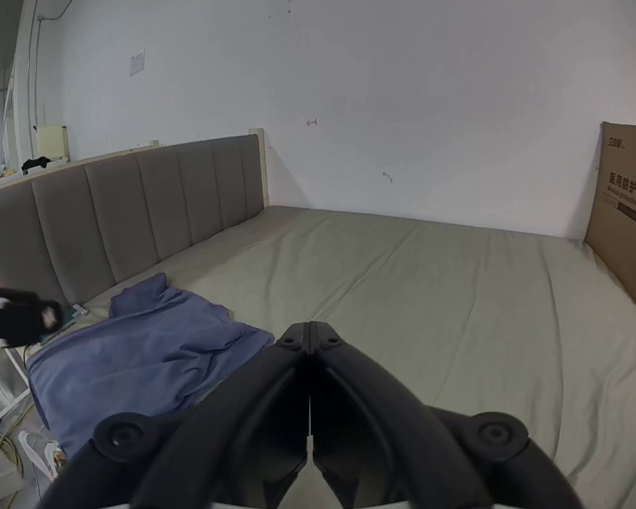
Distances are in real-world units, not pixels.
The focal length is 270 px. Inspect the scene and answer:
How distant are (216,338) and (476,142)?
103.3 cm

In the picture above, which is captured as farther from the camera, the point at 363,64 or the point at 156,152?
the point at 363,64

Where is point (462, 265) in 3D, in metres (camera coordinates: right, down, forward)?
(0.410, 0.042, 0.694)

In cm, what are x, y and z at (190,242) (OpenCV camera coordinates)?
(-44.8, -3.4, 87.2)

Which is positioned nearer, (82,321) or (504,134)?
(82,321)

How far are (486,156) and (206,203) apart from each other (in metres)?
1.071

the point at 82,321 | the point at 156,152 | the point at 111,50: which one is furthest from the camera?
the point at 111,50

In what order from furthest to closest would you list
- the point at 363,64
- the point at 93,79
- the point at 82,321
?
the point at 93,79, the point at 363,64, the point at 82,321

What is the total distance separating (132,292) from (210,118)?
3.590 feet

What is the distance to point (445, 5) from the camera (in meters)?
0.615

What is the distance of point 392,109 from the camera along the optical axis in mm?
905

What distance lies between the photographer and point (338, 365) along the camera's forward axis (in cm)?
8.1

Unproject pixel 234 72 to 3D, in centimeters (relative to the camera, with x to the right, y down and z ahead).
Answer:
(-41.4, -89.3, 106.7)

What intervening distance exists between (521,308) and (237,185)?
1.060 m

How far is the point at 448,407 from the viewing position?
0.334 m

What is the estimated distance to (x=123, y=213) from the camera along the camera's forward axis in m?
0.616

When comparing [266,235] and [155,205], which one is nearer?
[155,205]

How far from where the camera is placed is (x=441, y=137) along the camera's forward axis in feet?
2.887

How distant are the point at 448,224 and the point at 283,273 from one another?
680mm

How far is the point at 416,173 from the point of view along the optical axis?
982 millimetres

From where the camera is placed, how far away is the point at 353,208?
1.156 metres

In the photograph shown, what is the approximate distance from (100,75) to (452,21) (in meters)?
2.783

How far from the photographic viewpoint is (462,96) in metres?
0.774
